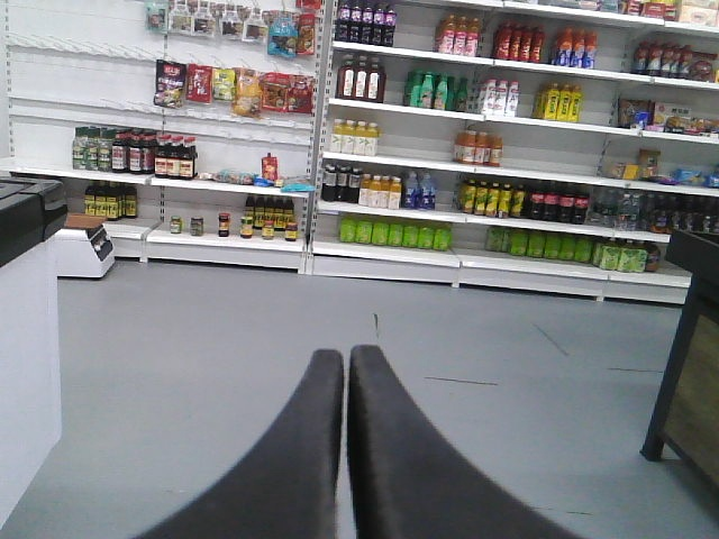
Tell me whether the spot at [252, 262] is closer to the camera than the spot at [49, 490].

No

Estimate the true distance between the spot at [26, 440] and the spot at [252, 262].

Around 2.27 m

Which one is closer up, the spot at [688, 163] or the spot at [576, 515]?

The spot at [576, 515]

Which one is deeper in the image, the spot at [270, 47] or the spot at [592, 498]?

The spot at [270, 47]

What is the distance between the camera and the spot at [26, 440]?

Around 0.93 m

